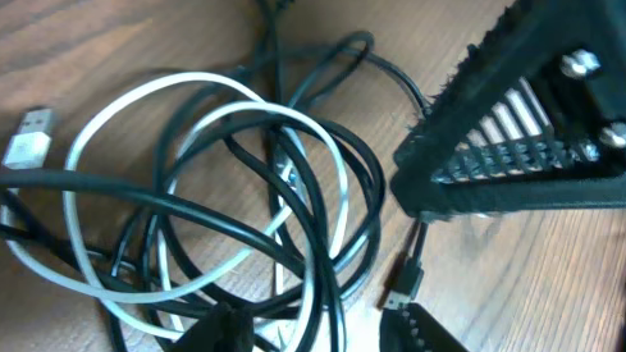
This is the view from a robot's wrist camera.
> Which lies at the greater depth: the spot at pixel (507, 65) or the spot at pixel (430, 343)?
the spot at pixel (507, 65)
> Where along the depth axis is the spot at pixel (426, 231), counting from the camera?
251 mm
> need distance the spot at pixel (188, 312) to the spot at pixel (94, 131)
86 mm
> Say the depth of the spot at pixel (188, 312).
171 mm
> For the log: distance between the spot at pixel (257, 334) and the spot at pixel (430, 343)?
138 mm
> How far is the spot at pixel (397, 132) from where the picture was taken?
262 mm
